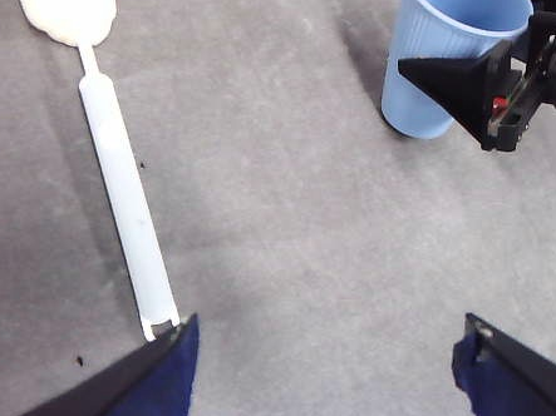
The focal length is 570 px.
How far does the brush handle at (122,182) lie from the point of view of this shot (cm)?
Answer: approx. 32.6 cm
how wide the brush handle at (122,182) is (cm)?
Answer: approx. 1.9 cm
